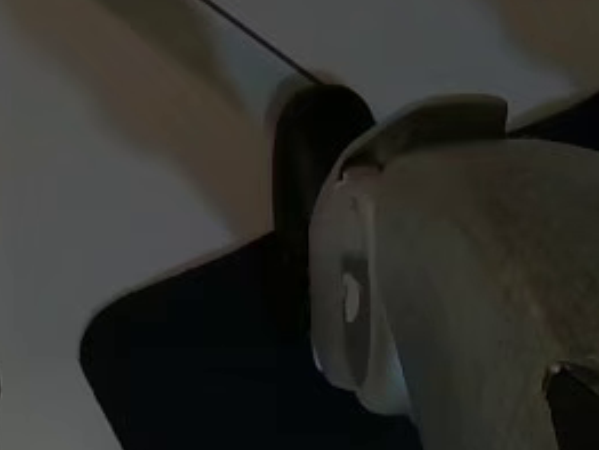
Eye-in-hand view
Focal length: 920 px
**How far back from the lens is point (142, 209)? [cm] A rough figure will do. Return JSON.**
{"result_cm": 61}

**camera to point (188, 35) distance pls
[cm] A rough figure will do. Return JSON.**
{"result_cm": 60}

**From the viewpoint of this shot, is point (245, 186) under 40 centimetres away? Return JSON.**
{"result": false}

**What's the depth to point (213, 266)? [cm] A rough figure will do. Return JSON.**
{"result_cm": 62}

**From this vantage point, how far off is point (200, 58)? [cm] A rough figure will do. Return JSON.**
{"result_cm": 60}

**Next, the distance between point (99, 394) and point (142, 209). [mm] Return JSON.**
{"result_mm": 131}

